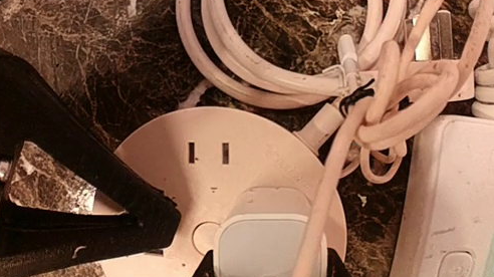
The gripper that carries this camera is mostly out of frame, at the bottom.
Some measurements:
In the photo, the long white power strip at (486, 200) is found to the right of the gripper.
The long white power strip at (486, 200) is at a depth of 11.2 centimetres.
